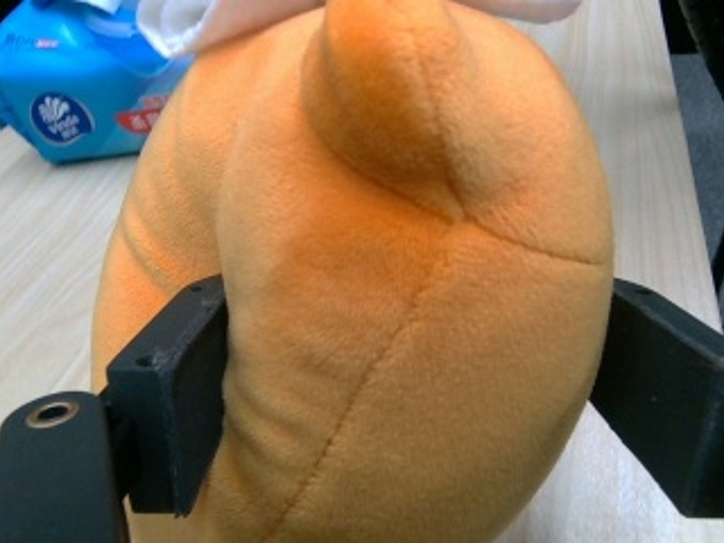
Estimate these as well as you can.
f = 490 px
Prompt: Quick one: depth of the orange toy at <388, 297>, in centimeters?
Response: 6.4 centimeters

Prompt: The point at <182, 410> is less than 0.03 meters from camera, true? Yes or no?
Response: no

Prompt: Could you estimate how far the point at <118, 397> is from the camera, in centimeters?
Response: 6.5 centimeters

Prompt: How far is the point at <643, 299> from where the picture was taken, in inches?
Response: 3.3 inches

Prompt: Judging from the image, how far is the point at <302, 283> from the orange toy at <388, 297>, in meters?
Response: 0.012 meters

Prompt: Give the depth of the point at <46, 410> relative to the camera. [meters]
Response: 0.063 meters

